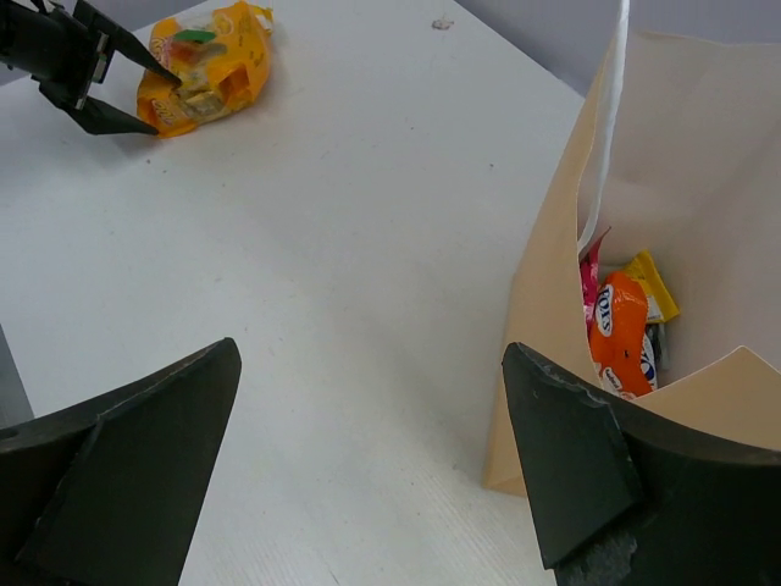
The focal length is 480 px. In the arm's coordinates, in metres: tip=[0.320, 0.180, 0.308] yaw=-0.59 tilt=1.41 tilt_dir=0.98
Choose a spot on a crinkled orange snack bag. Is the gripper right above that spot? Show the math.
Crinkled orange snack bag: at (622, 353)
Where the gripper would land: (385, 491)
Gap right in the image ≈ 0.174 m
Gap up in the image ≈ 0.079 m
Image right, in the arm's axes = (cos(yaw), sin(yaw)) = (cos(-0.59), sin(-0.59)) = (0.831, -0.556)
Image up, in the arm's axes = (-sin(yaw), cos(yaw)) = (0.556, 0.831)
Move = gap right × image right + gap up × image up = 0.174 × (0.831, -0.556) + 0.079 × (0.556, 0.831) = (0.189, -0.031) m
Goal = tip + move = (0.320, 0.180) + (0.189, -0.031) = (0.509, 0.149) m
Distance to move = √(0.189² + (-0.031)²) = 0.192 m
Lined up (within 0.02 m)? 0.192 ≥ 0.02, so no
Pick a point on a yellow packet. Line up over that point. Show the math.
Yellow packet: at (641, 269)
Where the gripper would land: (385, 491)
Gap right in the image ≈ 0.216 m
Gap up in the image ≈ 0.163 m
Image right, in the arm's axes = (cos(yaw), sin(yaw)) = (cos(-0.59), sin(-0.59)) = (0.831, -0.556)
Image up, in the arm's axes = (-sin(yaw), cos(yaw)) = (0.556, 0.831)
Move = gap right × image right + gap up × image up = 0.216 × (0.831, -0.556) + 0.163 × (0.556, 0.831) = (0.270, 0.015) m
Goal = tip + move = (0.320, 0.180) + (0.270, 0.015) = (0.590, 0.195) m
Distance to move = √(0.270² + 0.015²) = 0.270 m
Lined up to begin with (within 0.02 m)? 0.270 ≥ 0.02, so no
